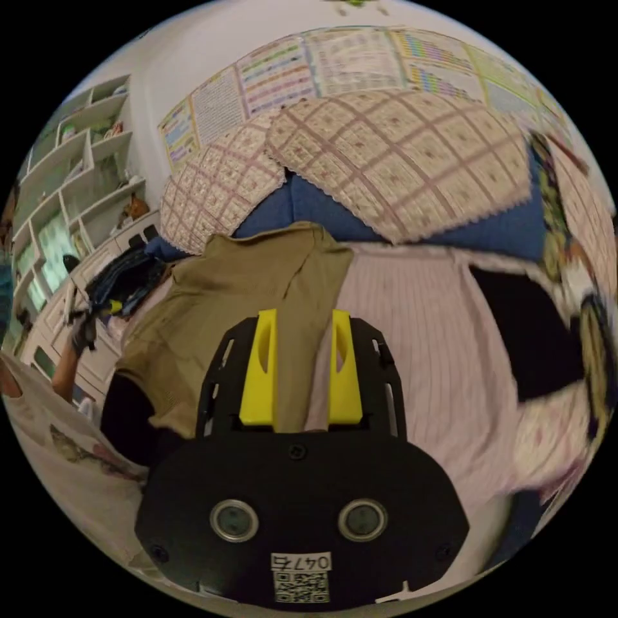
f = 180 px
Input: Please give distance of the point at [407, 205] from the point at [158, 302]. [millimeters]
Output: 1307
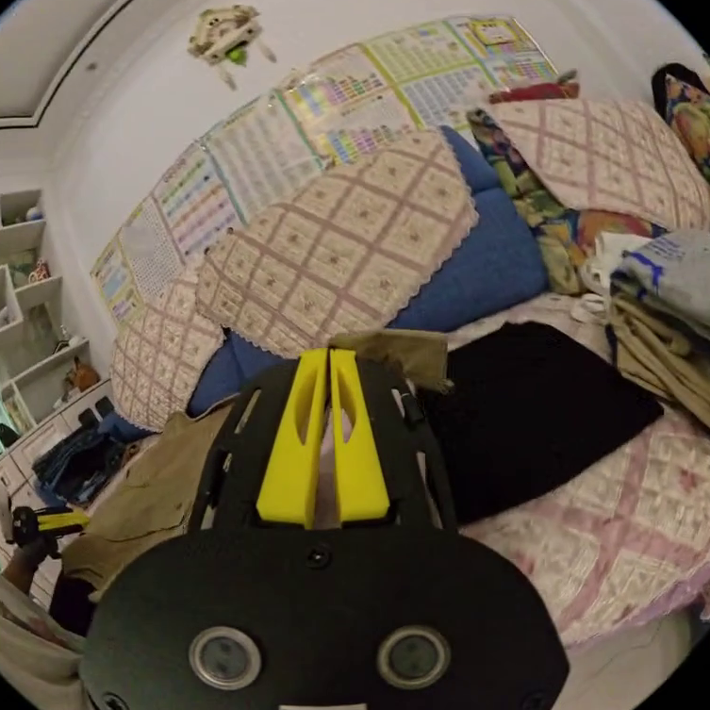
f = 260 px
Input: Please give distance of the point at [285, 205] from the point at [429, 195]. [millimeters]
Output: 589
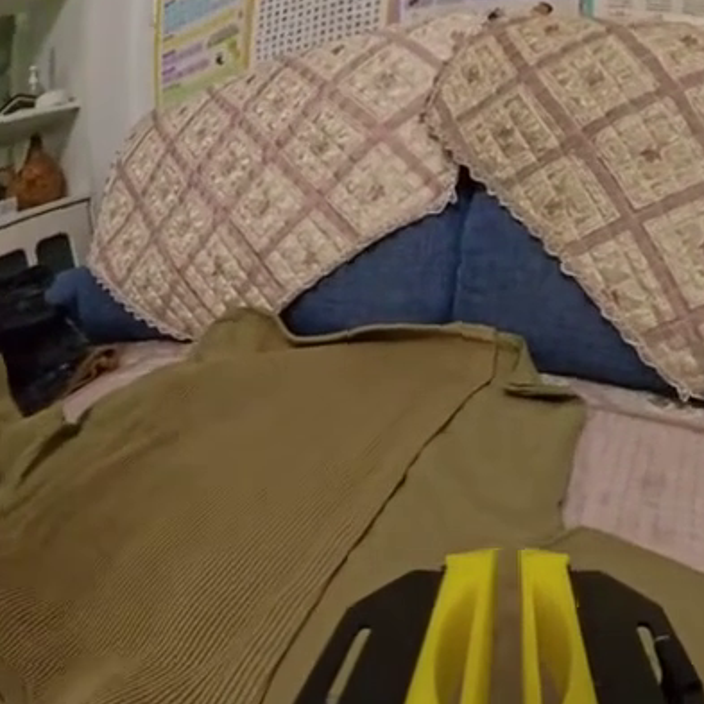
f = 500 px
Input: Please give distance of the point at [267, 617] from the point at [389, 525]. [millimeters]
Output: 179
